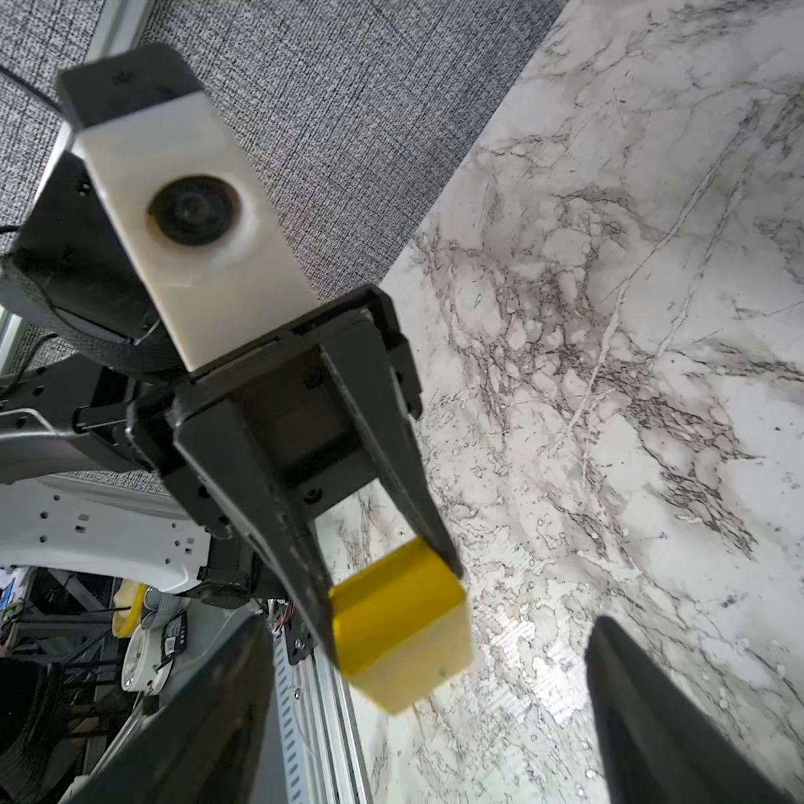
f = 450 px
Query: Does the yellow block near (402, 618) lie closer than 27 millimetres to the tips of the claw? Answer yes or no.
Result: Yes
